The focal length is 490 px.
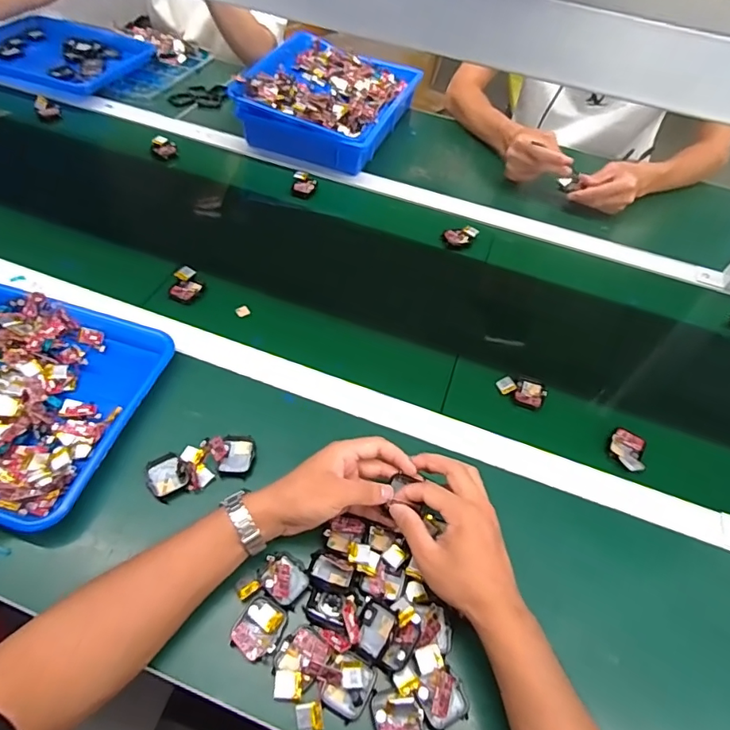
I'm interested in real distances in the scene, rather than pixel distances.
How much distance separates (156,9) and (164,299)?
0.857 meters

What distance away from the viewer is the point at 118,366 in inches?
22.05

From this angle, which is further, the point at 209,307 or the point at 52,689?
the point at 209,307

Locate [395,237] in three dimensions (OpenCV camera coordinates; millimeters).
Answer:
(50, -209, 806)

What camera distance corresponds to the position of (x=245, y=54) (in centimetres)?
97.5

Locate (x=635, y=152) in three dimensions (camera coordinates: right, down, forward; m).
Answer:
(0.560, -0.439, 1.035)

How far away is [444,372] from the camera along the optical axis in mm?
608

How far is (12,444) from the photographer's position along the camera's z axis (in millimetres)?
480

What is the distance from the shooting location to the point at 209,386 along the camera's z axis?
559mm

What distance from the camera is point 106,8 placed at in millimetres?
1069

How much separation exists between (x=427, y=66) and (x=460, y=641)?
2.401 metres

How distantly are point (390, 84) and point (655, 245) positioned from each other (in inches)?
24.43

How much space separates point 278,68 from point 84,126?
0.366 metres

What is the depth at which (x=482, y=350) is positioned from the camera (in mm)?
1178

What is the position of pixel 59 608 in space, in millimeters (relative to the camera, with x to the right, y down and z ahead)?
(-235, 187, 366)

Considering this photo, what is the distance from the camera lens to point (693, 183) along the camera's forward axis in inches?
36.27

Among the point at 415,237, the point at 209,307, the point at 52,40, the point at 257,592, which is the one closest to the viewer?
the point at 257,592

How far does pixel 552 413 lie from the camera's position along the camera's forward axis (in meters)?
0.586

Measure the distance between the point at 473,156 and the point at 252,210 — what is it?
574mm

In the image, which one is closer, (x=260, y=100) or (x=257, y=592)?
(x=257, y=592)

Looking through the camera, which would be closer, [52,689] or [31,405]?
[52,689]

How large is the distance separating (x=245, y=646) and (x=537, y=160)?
0.782 meters

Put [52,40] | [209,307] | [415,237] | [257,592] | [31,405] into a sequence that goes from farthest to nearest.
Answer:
[52,40], [415,237], [209,307], [31,405], [257,592]
